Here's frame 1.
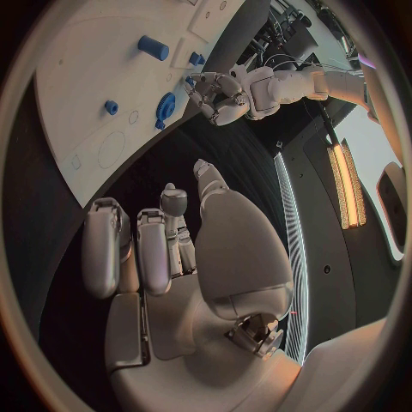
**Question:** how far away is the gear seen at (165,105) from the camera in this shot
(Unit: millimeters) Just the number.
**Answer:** 217

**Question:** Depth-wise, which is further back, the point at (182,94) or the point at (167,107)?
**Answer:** point at (182,94)

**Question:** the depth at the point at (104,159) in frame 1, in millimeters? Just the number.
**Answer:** 156

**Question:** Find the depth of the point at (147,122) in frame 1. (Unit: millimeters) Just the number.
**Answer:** 216

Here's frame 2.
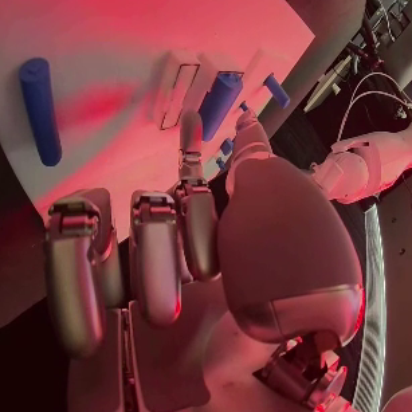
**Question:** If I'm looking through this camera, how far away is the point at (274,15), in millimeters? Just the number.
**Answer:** 124

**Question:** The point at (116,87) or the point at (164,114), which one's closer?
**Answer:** point at (116,87)

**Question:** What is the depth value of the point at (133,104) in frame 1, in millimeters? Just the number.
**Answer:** 145

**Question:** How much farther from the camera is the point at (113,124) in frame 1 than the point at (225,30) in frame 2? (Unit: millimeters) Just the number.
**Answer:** 22

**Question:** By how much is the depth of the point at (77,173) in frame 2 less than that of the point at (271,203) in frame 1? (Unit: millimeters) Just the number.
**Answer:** 1341

